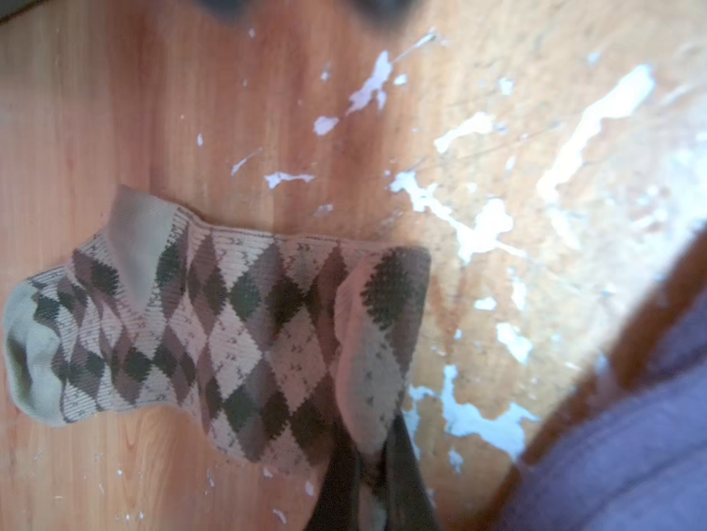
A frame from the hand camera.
The range from the camera to pixel column 644, row 163 is 2.5 inches.
Pixel column 584, row 164 and pixel column 644, row 163 sit about 0.4 inches from each other.
From the camera's viewpoint, the farther of pixel column 584, row 164 and pixel column 252, row 512 is pixel column 252, row 512.
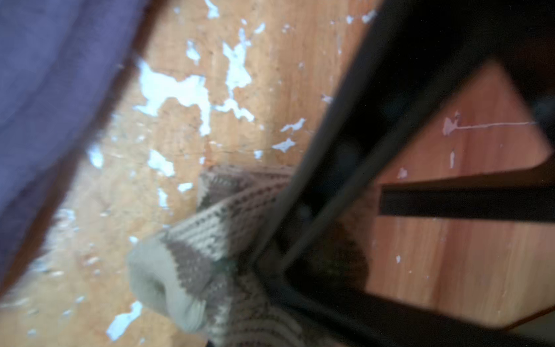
The range from the camera to pixel column 509, row 280 is 8.2 inches.
Pixel column 57, row 336 and pixel column 4, row 45 sit about 3.5 inches from each other.
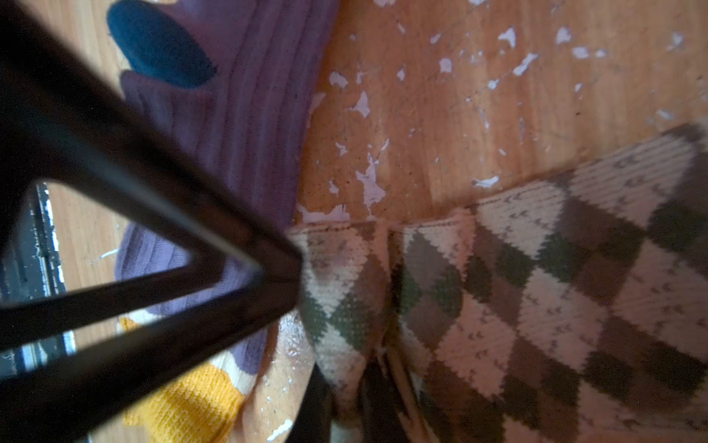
The range from the camera to pixel column 237, row 114 is 4.3 inches.
Pixel column 607, row 188 and pixel column 163, row 26 sit about 6.9 inches from each other.
